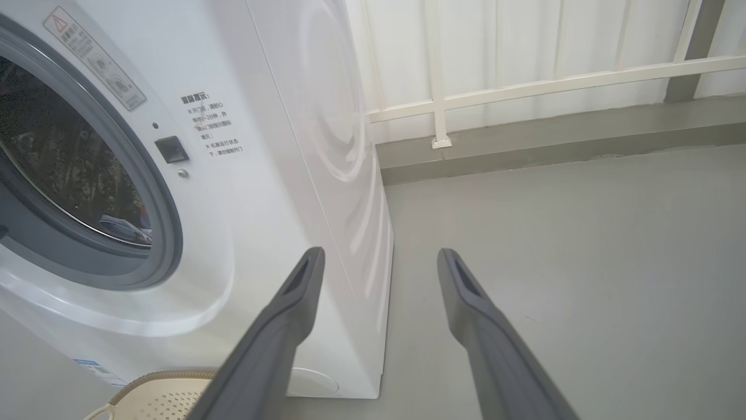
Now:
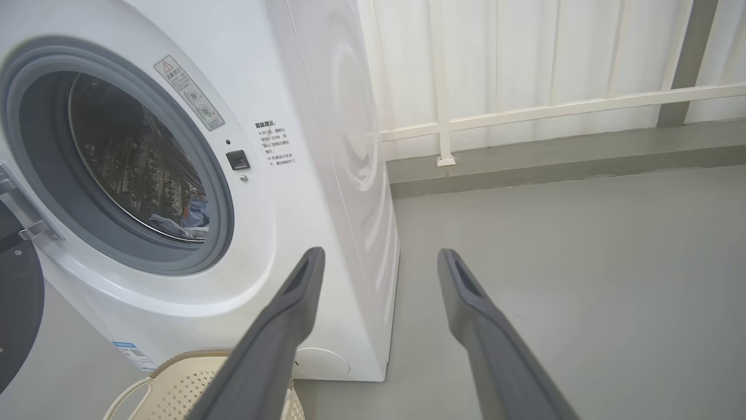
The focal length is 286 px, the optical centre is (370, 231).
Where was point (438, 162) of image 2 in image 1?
[433, 144]
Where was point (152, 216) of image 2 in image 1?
[103, 217]
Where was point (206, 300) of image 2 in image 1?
[165, 316]
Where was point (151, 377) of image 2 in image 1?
[112, 403]
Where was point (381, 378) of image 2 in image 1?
[374, 395]
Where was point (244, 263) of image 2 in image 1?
[202, 276]
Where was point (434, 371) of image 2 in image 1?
[434, 384]
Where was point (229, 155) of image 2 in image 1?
[160, 143]
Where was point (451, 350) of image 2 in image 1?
[453, 358]
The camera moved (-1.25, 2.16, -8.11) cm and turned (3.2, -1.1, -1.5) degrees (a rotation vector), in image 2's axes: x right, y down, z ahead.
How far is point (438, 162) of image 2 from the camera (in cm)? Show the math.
In image 1: (433, 144)
Lens distortion: small
Without the rotation = (433, 144) rotated by (-3.2, 1.1, 1.5) degrees = (440, 163)
Disparity in x = 440 − 438 = 2 px, too small to triangulate
Depth by eye ≈ 125.6 cm
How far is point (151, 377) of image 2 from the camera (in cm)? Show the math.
In image 1: (112, 403)
Lens distortion: too large to triangulate
Depth by eye ≈ 51.4 cm
